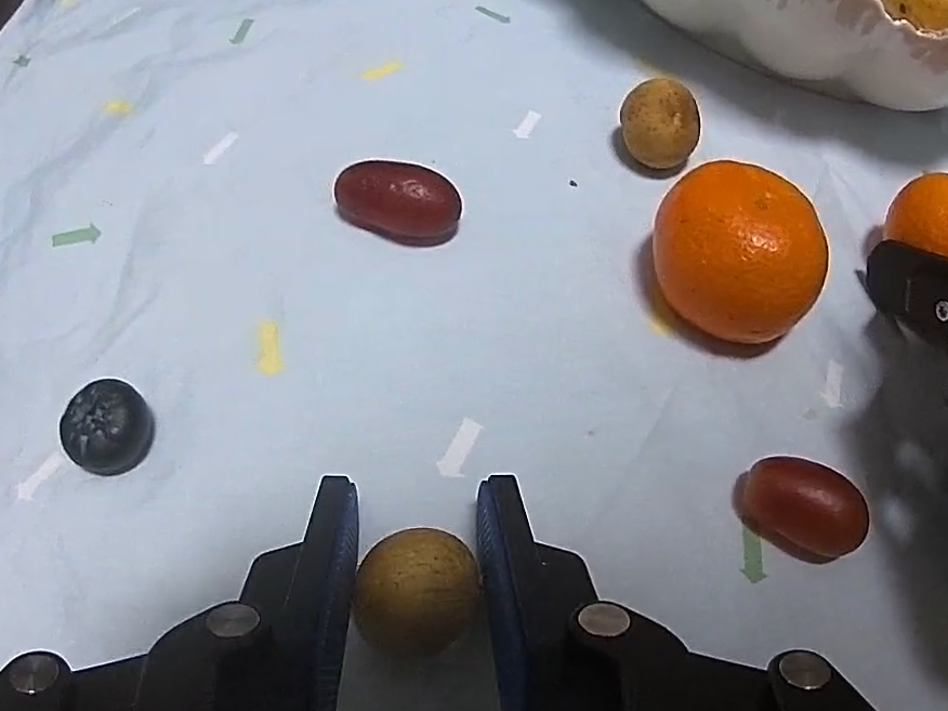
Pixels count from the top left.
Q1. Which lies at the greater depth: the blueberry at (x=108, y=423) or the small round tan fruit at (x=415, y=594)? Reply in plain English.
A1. Between the blueberry at (x=108, y=423) and the small round tan fruit at (x=415, y=594), the one lying at greater depth is the blueberry.

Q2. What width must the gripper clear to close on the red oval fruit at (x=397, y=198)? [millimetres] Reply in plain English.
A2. In reality, the red oval fruit at (x=397, y=198) is 19 millimetres wide.

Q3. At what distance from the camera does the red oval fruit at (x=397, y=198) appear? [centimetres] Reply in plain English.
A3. From where the picture was taken, the red oval fruit at (x=397, y=198) is about 16.5 centimetres away.

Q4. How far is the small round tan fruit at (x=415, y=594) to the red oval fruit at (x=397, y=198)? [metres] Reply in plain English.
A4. From the small round tan fruit at (x=415, y=594) to the red oval fruit at (x=397, y=198) it is 0.098 metres.

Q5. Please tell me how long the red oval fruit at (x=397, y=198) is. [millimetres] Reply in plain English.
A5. The physical length of the red oval fruit at (x=397, y=198) comes to roughly 34 millimetres.

